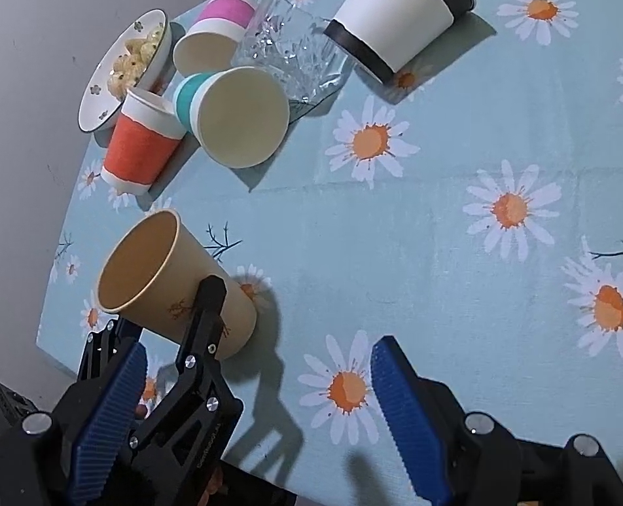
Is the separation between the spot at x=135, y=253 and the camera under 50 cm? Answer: Yes
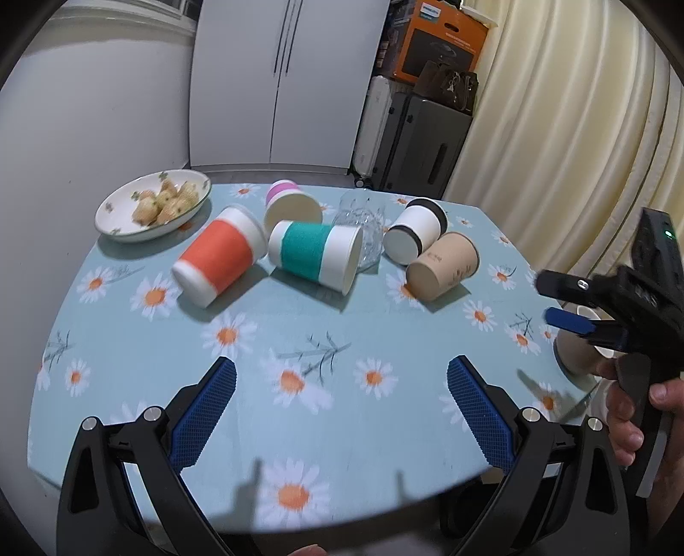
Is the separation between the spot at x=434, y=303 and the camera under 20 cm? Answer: No
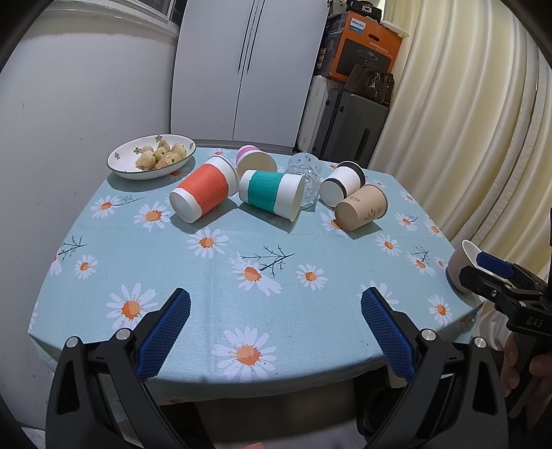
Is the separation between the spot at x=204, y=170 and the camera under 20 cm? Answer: No
